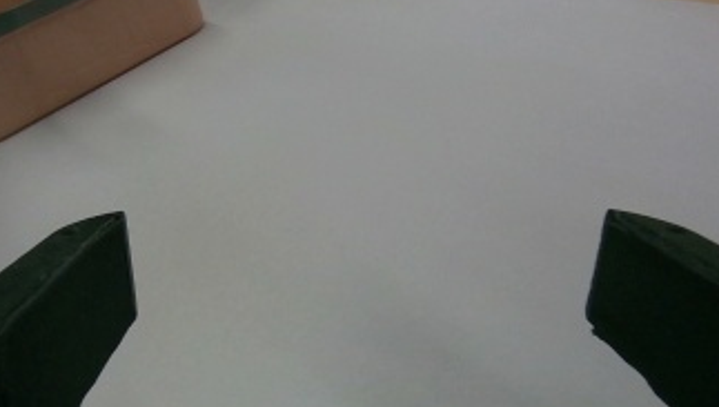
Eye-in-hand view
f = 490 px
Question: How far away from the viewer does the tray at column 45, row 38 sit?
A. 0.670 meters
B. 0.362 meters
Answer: B.

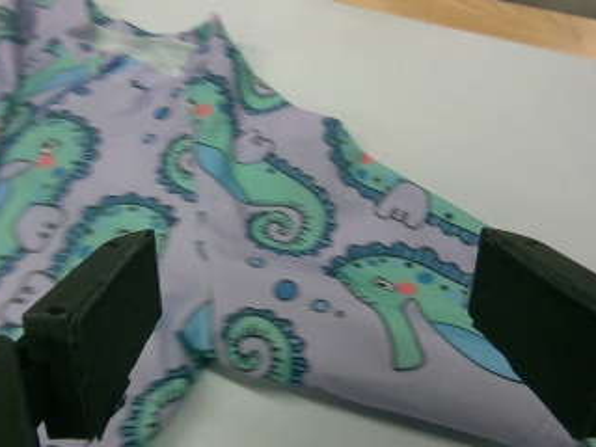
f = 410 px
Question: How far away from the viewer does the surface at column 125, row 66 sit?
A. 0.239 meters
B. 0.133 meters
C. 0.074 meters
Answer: A.

